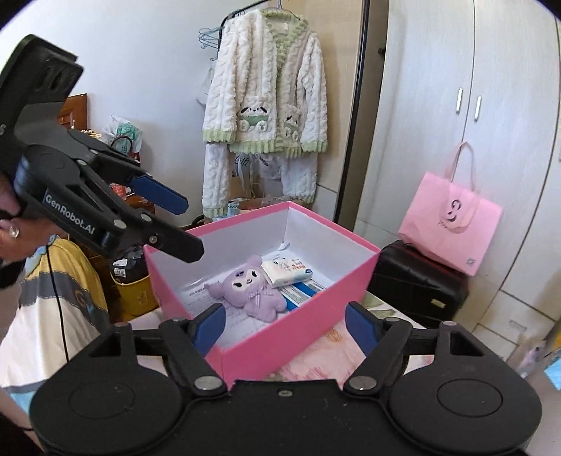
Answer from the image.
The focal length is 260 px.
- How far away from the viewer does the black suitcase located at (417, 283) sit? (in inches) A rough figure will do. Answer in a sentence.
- From the viewpoint of this photo, the black suitcase located at (417, 283) is 31 in away.
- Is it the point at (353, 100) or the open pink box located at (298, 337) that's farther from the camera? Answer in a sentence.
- Of the pair the point at (353, 100) and the open pink box located at (298, 337), the one farther out is the point at (353, 100).
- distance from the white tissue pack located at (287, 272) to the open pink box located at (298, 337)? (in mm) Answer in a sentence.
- The open pink box located at (298, 337) lies at a distance from the white tissue pack located at (287, 272) of about 128 mm.
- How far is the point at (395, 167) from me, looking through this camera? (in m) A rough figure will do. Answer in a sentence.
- Along the camera's viewing axis, the point at (395, 167) is 0.94 m out.
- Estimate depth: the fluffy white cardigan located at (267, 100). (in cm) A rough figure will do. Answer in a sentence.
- In this image, the depth of the fluffy white cardigan located at (267, 100) is roughly 92 cm.
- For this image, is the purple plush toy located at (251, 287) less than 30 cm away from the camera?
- no
